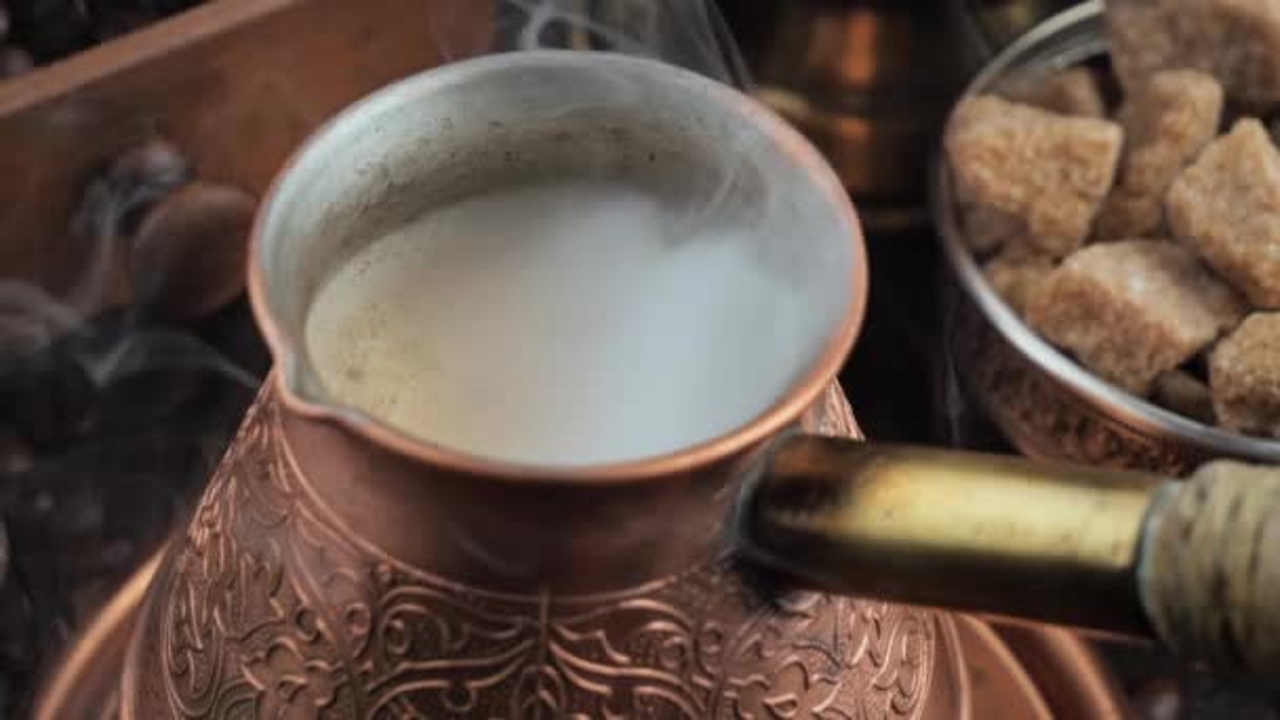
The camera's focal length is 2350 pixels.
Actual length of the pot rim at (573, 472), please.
approx. 6.2 centimetres
